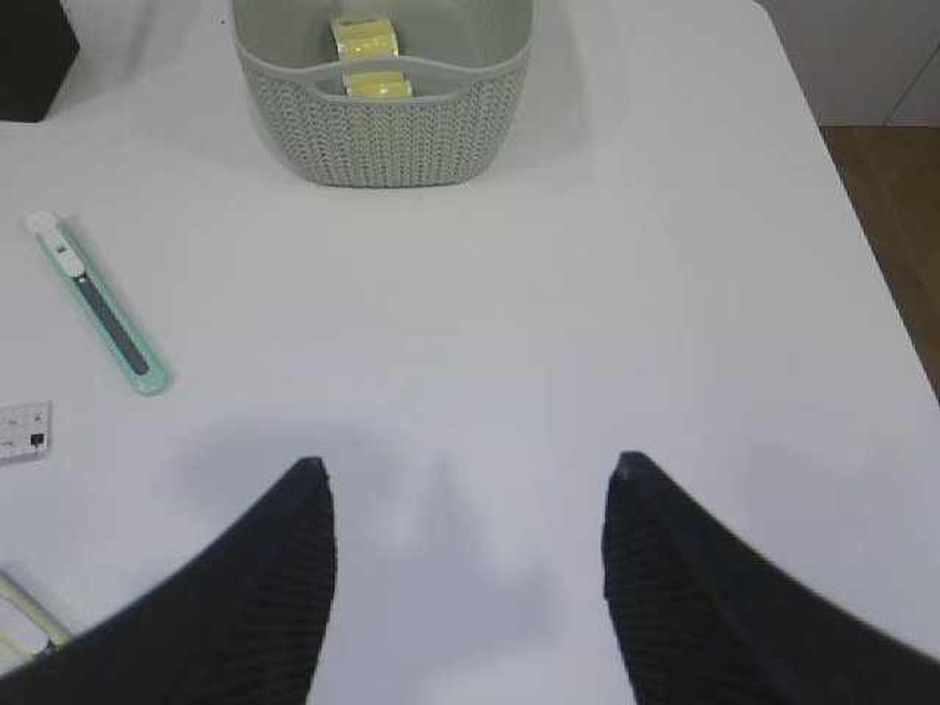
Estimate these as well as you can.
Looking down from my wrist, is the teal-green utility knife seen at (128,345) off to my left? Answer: Yes.
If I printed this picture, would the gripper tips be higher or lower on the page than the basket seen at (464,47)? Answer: The gripper tips are lower in the picture.
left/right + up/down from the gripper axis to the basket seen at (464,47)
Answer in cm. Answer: Move the gripper 0.8 cm right and 4.1 cm up.
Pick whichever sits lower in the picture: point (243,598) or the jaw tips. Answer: In the picture, point (243,598) appears lower than the jaw tips.
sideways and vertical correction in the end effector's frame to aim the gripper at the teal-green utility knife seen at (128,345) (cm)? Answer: Move 15.7 cm left and 7.9 cm down.
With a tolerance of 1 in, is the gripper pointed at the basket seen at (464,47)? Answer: No.
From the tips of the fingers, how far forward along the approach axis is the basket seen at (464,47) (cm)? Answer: About 42.9 cm along the axis.
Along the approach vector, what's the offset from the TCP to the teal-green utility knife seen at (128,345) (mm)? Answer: That'd be 216 mm.
